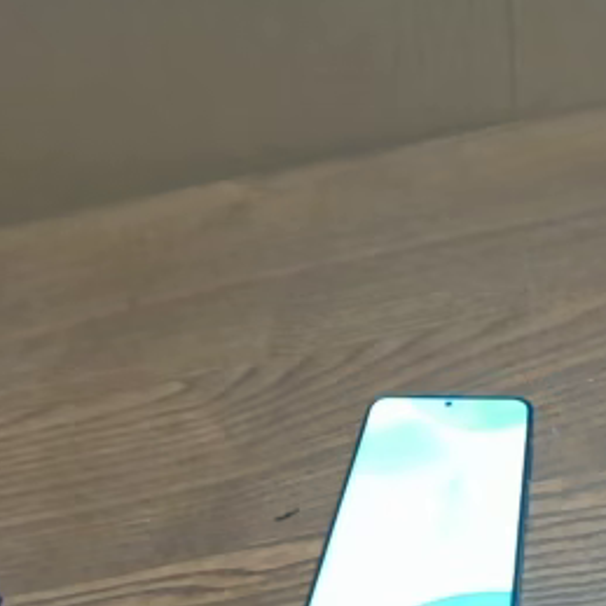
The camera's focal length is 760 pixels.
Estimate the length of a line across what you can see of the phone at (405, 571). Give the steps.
True size ≈ 7.3 cm
Endpoints: (320, 565), (518, 581)
Size in the image = √((518 - 320)² + (581 - 565)²) = 199 px
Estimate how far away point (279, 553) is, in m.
0.302
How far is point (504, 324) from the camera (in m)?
0.398
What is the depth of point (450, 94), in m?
0.597
